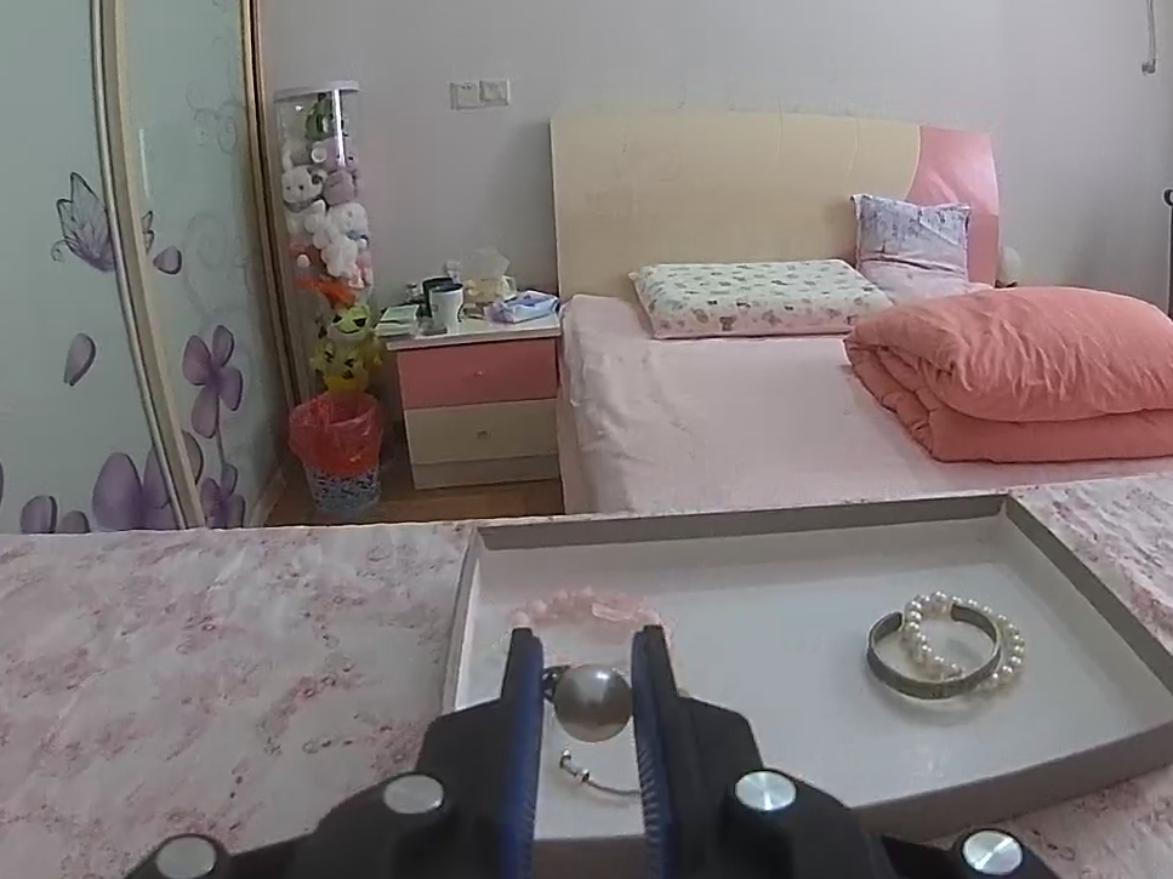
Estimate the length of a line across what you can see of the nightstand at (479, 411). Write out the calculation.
Actual size: about 46.0 cm
Edge pixels: (473, 318), (485, 483)
Size in pixels = sqrt((485 - 473)^2 + (483 - 318)^2) = 165 px
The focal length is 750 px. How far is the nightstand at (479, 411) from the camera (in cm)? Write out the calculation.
Depth = focal length * actual size / size in pixels = 750 * 46.0 / 165 = 209.1 cm
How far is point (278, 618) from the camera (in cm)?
37.9
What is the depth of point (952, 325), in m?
1.213
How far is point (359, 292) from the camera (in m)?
2.030
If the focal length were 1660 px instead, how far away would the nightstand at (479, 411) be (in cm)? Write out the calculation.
Depth = focal length * actual size / size in pixels = 1660 * 46.0 / 165 = 462.8 cm
